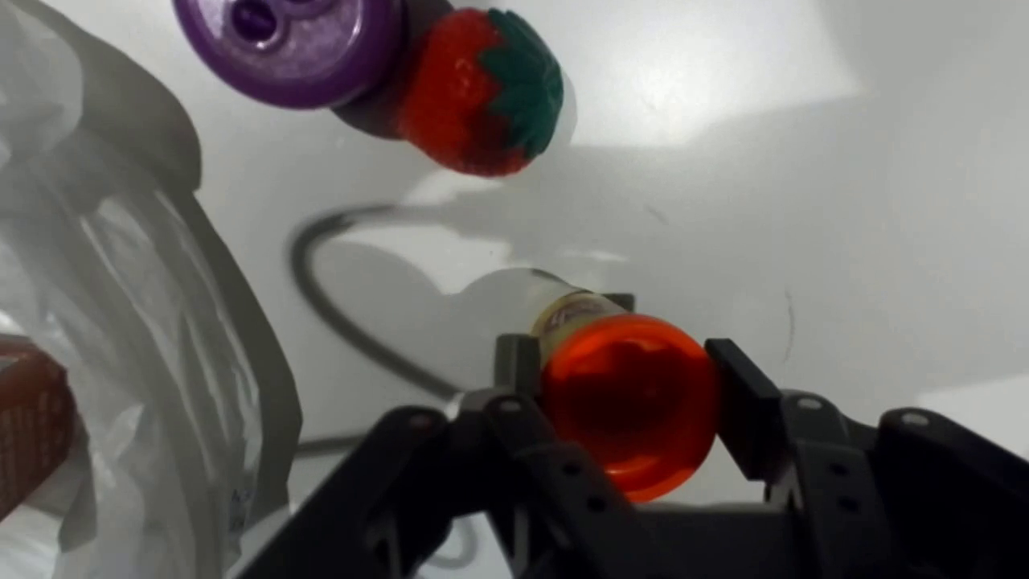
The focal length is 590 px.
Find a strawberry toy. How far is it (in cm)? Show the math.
Position in the image: (482, 92)
Opposite edges: (415, 65), (558, 119)
Size in pixels = sqrt((558 - 415)^2 + (119 - 65)^2) = 153 px
True size: about 3.9 cm
Depth = focal length * true size / size in pixels = 590 * 3.9 / 153 = 15.0 cm
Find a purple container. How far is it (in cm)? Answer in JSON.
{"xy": [297, 51], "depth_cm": 12.2}
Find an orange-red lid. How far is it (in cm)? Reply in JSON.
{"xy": [631, 410], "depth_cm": 15.4}
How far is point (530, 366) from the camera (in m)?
0.146
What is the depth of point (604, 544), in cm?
7.8
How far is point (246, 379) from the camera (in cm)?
19.7
